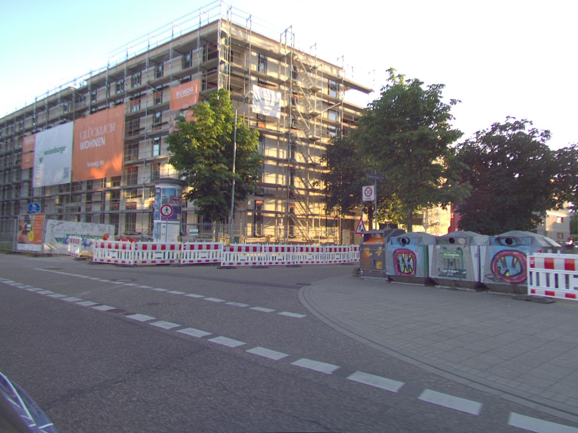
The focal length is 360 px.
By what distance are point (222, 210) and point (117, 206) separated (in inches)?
682

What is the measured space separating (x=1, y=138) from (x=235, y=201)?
49.0m

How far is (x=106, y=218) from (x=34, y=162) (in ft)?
49.1

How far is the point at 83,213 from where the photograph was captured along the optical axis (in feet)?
121

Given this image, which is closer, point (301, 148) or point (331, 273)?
point (331, 273)

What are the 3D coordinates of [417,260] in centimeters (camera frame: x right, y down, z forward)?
(388, 129, 1075)

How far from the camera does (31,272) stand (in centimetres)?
1419

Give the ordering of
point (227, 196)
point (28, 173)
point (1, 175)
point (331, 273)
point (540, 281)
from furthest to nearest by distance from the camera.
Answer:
1. point (1, 175)
2. point (28, 173)
3. point (227, 196)
4. point (331, 273)
5. point (540, 281)

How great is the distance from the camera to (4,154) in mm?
47336

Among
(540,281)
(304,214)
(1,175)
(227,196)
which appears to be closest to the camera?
(540,281)

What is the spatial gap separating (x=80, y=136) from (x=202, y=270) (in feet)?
90.4

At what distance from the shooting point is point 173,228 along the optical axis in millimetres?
18748

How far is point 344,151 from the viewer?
28283 millimetres

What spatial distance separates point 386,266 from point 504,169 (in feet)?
32.5

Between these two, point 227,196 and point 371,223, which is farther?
point 371,223

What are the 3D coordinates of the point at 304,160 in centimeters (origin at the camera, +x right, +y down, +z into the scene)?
(131, -461, 3042)

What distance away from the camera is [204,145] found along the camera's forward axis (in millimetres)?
18580

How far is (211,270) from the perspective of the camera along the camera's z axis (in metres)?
16.1

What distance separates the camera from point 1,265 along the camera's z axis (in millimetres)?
16533

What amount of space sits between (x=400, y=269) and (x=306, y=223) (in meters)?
19.1

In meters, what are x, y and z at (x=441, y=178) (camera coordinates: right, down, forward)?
(6.27, -1.53, 14.52)

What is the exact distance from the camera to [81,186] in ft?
123
